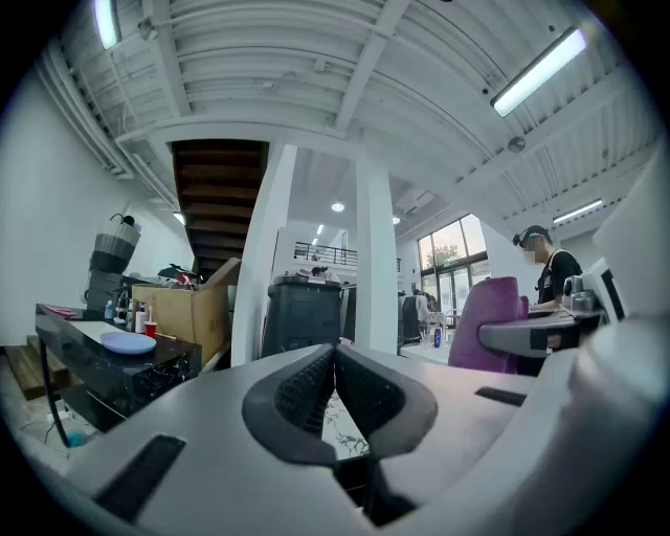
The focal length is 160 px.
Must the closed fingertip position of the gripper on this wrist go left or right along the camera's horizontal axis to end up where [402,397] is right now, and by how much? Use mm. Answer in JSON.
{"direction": "right", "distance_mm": 20}

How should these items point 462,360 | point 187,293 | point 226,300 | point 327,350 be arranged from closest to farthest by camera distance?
point 327,350 → point 462,360 → point 187,293 → point 226,300

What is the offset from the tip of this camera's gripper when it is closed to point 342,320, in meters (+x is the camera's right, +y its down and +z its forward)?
(0.084, 0.454, 1.368)

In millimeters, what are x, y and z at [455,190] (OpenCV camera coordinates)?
(1739, -1115, 1781)

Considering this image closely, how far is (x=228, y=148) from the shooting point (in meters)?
1.339

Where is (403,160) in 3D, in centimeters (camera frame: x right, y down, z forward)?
(77.4, -119.0, 146.5)

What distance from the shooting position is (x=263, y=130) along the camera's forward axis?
1.128 m

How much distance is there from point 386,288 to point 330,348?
978 mm

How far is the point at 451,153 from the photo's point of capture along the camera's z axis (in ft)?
4.528

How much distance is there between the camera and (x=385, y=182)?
1.235 m

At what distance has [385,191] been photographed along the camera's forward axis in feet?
3.962

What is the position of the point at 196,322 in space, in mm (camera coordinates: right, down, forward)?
(-724, 290, 659)

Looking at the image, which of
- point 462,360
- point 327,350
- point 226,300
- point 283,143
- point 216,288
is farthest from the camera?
point 283,143

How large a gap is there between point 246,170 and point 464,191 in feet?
9.975

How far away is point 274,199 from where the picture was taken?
53.40 inches

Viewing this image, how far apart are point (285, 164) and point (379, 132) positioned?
1098mm

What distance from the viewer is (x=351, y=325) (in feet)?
4.517

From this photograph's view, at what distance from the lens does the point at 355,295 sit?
1.420 meters

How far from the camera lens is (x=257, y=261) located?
1042 mm

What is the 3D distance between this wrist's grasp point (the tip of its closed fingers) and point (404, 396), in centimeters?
6.4

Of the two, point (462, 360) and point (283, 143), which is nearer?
point (462, 360)

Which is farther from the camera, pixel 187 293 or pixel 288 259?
pixel 288 259

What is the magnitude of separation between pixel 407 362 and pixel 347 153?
71.58 inches

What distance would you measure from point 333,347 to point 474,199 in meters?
3.133

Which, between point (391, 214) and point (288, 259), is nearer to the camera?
point (391, 214)

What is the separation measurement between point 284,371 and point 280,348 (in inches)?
42.21

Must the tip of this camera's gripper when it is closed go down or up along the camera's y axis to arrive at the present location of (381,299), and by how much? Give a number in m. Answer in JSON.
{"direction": "down", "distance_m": 0.150}
